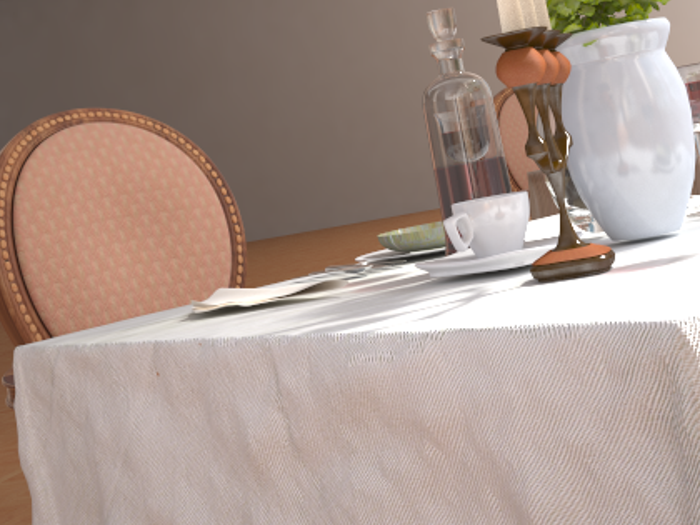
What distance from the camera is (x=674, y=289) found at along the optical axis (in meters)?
0.88

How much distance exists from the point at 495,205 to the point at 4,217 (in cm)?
90

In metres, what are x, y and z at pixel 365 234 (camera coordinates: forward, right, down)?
(16.07, 0.17, -0.31)

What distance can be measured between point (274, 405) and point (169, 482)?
172 millimetres

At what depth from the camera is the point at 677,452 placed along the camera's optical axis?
2.56 ft

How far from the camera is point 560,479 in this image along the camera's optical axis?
84 centimetres

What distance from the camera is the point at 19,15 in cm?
2059

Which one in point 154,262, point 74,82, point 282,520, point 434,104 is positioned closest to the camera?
point 282,520

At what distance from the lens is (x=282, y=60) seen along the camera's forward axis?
19.5 meters

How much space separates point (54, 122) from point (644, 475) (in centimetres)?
134

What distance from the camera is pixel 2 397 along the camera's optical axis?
7.04m

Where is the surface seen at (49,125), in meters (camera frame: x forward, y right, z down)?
(1.98, -0.41, -0.18)

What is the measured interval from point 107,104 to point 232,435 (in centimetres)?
1968

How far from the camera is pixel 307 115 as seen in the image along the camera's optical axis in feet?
64.1

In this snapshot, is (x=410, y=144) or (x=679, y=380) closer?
(x=679, y=380)

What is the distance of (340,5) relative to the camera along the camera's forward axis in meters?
19.2

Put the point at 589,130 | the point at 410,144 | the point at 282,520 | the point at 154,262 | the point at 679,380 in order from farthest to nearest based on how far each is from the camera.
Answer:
the point at 410,144 → the point at 154,262 → the point at 589,130 → the point at 282,520 → the point at 679,380

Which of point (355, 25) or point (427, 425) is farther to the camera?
point (355, 25)

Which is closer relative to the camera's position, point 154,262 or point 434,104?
point 434,104

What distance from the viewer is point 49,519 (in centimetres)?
135

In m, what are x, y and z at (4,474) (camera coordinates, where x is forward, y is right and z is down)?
(4.85, -1.13, 0.69)

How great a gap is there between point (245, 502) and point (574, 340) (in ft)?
1.21

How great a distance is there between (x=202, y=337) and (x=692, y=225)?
453 mm
